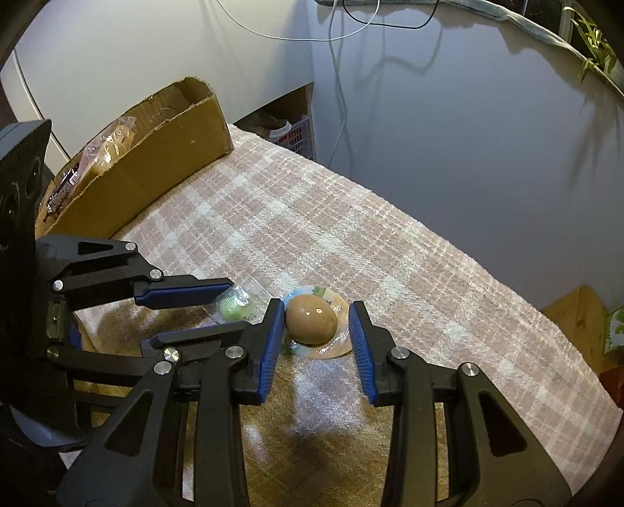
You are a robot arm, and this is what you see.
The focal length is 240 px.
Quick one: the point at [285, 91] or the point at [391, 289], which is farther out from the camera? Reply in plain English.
The point at [285, 91] is further.
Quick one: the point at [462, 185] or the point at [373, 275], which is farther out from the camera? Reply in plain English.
The point at [462, 185] is further.
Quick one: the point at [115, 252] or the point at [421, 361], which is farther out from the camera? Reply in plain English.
The point at [115, 252] is further.
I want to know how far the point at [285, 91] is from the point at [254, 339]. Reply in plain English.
Approximately 65 centimeters.
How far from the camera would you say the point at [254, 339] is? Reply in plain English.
Its depth is about 9 centimeters.
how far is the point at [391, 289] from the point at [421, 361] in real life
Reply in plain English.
That's roughly 7 centimeters.
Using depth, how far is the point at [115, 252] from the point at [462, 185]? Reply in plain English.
It comes to 64 centimeters.
